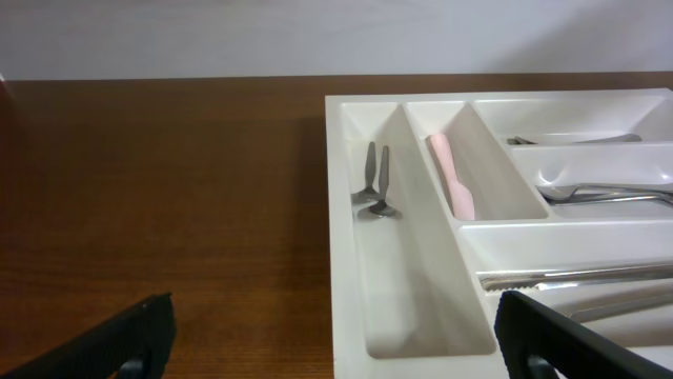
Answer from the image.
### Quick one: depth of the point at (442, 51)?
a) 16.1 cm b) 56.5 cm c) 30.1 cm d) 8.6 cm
b

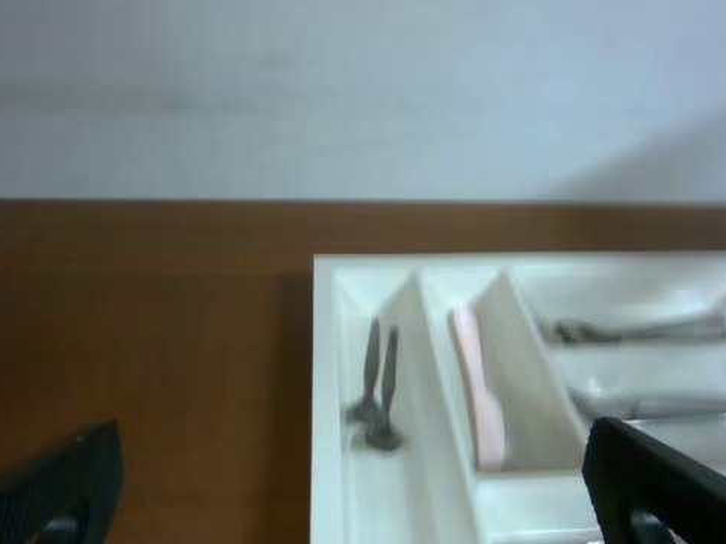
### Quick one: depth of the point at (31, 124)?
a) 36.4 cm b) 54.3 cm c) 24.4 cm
b

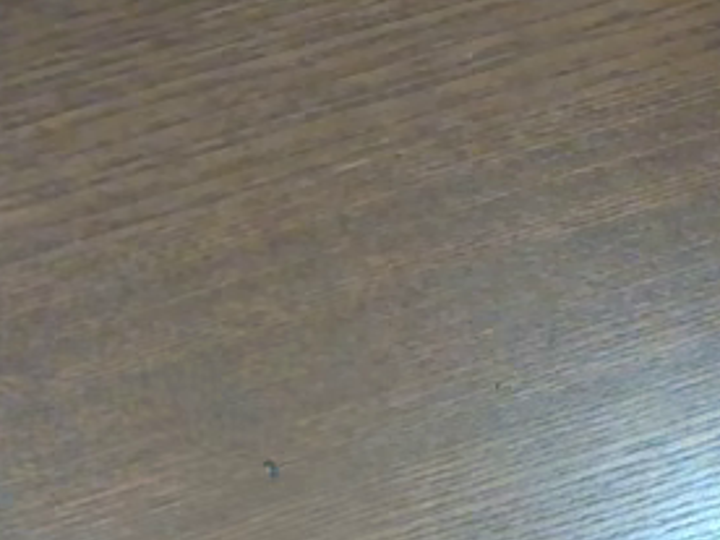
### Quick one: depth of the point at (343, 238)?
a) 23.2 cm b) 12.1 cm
a

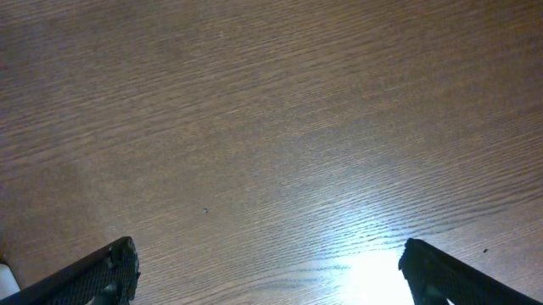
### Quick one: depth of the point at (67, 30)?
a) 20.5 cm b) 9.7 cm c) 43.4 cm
a

